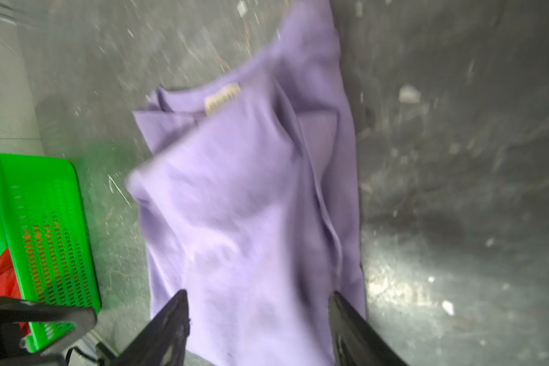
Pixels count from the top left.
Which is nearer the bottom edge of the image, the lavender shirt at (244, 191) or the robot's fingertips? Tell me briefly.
The robot's fingertips are nearer the bottom of the image than the lavender shirt at (244, 191).
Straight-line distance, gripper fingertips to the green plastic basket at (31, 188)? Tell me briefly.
I estimate 42.6 cm.
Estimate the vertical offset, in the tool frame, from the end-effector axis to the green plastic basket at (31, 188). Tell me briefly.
You'd move 6.6 cm down.
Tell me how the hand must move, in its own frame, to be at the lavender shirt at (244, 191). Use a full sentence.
It needs 0.7 cm to the left, 2.6 cm up and 4.8 cm forward.
